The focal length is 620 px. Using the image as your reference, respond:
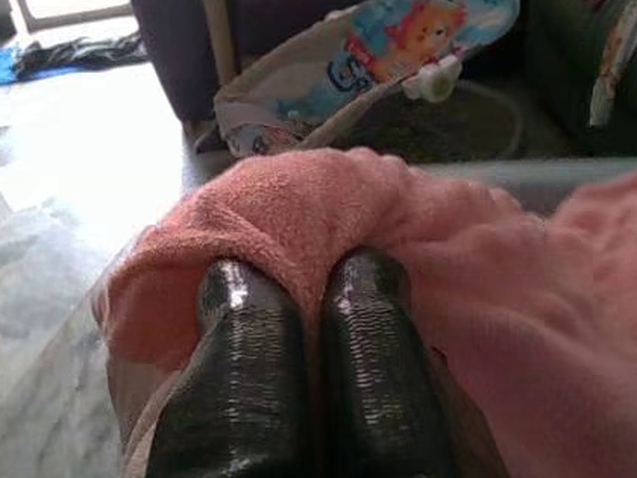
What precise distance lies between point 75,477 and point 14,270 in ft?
1.825

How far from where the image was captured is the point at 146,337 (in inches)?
4.34

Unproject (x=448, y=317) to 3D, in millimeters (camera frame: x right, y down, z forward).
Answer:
(23, 14, 113)

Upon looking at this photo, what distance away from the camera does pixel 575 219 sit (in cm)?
22.5

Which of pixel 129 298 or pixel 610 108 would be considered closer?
pixel 129 298

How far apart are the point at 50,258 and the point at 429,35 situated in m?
0.956

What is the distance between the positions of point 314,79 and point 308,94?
41 millimetres

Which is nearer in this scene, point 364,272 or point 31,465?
point 364,272

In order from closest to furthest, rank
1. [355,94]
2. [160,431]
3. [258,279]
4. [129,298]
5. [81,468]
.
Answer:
[160,431] → [258,279] → [129,298] → [81,468] → [355,94]

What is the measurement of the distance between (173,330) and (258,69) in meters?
1.360

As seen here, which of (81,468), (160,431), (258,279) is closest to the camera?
(160,431)

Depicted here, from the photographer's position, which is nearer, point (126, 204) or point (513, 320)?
point (513, 320)

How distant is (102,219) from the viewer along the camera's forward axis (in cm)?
140.1

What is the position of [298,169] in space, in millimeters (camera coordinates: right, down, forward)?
(-4, -12, 112)

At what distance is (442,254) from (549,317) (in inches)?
1.15

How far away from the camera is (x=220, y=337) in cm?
7.0

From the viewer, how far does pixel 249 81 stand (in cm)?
139.8

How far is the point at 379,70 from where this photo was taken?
139.6 centimetres

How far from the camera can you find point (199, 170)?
1.521 m

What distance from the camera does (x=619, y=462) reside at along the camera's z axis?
97mm

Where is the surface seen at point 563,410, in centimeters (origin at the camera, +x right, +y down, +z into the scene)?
(3.9, 2.8, 10.3)

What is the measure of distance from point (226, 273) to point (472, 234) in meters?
0.062

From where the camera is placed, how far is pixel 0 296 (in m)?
1.223
